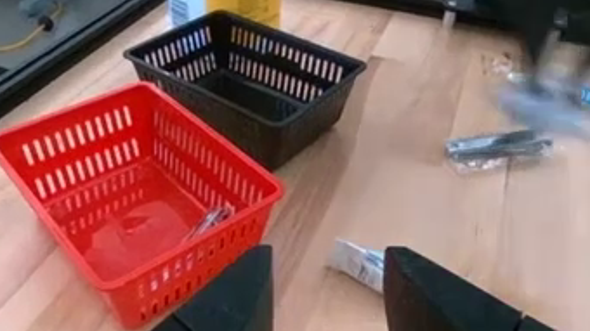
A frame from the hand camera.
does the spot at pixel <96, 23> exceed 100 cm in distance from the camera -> no
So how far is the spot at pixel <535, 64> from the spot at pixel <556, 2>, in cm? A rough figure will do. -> 3
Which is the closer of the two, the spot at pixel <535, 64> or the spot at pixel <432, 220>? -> spot at pixel <535, 64>
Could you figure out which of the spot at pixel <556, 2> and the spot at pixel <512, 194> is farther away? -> spot at pixel <512, 194>
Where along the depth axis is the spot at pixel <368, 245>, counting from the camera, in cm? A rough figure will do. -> 35
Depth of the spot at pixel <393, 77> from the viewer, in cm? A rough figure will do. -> 52
